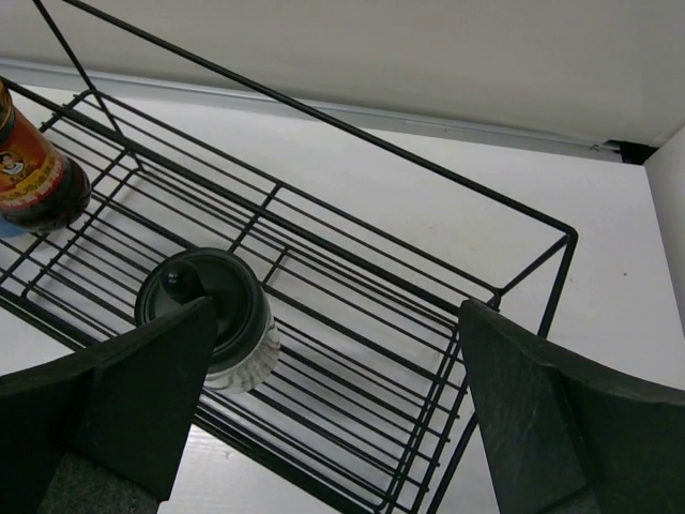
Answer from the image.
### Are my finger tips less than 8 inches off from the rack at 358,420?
no

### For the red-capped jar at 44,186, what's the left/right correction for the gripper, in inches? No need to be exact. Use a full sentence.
The side-to-side move that centers the gripper on the red-capped jar at 44,186 is 8 inches left.

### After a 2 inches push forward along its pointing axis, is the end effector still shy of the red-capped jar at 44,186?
yes

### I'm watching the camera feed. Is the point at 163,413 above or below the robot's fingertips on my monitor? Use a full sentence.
In the picture, the point at 163,413 is below the robot's fingertips.

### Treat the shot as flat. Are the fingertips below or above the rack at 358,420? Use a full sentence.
The fingertips appear above the rack at 358,420 in the shot.

